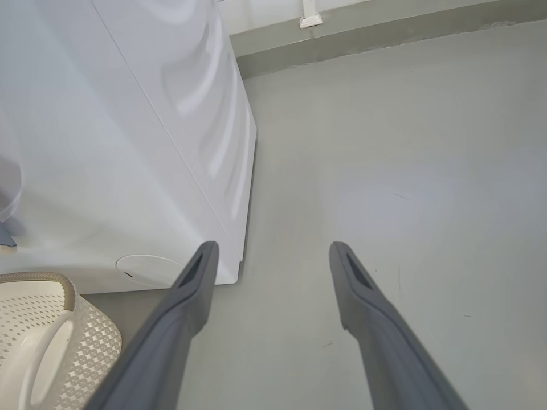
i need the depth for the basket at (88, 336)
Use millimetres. About 331 millimetres from the camera.
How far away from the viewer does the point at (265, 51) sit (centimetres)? I'd say 79.7 centimetres.
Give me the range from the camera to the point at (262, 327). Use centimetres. I'd say 37.6 centimetres.
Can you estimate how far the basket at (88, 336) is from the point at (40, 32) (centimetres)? 33.3 centimetres or so.
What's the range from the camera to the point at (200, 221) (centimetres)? About 31.5 centimetres.
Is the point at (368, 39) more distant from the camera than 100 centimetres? No
